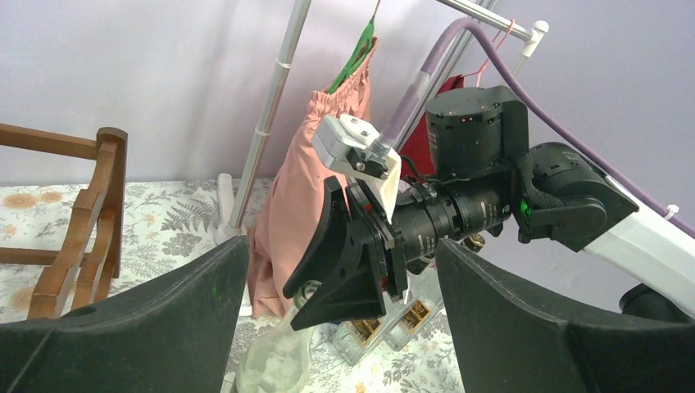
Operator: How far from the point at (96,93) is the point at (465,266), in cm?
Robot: 68.2 centimeters
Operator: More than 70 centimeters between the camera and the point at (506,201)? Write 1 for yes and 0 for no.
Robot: 0
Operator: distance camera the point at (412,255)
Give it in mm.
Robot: 278 millimeters
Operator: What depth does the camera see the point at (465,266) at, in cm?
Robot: 11.3 centimeters
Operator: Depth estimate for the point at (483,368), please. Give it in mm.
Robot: 99 millimeters
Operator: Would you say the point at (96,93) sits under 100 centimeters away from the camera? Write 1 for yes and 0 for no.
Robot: 1
